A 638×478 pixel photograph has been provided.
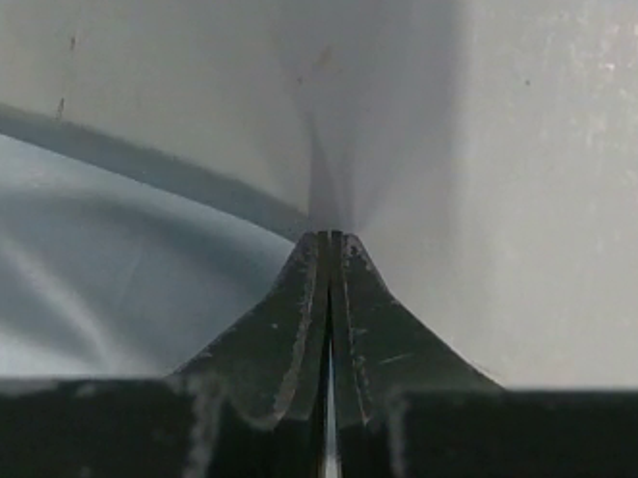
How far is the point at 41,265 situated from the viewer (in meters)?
0.17

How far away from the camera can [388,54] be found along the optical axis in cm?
13.5

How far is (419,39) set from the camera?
0.434ft

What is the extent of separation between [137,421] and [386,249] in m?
0.13

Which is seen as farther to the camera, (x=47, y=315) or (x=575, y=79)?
(x=47, y=315)

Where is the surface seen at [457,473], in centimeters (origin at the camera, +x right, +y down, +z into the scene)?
(0.6, 1.0, 3.3)

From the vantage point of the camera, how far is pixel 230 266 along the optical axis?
16.4 centimetres

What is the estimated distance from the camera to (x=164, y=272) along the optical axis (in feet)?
0.55

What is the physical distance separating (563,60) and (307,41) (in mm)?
46

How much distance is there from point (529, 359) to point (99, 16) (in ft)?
0.38

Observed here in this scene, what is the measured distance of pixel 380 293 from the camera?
109 mm

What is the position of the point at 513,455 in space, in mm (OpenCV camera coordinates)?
(8, 9, 33)

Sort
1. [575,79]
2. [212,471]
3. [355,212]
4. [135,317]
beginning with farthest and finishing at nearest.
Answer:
[135,317]
[355,212]
[575,79]
[212,471]

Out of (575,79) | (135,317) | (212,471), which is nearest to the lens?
(212,471)

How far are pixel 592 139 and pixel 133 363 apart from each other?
0.11m

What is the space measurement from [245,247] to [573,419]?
13.0cm

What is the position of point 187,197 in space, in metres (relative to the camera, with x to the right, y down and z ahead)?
(-0.027, -0.009, 0.158)

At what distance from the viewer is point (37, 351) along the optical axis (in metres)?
0.18

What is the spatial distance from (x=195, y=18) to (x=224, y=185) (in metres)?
0.04

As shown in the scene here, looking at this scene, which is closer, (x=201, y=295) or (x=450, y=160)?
(x=450, y=160)

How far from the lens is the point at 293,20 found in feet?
0.44

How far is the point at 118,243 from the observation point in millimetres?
166

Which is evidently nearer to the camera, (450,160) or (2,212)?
(450,160)
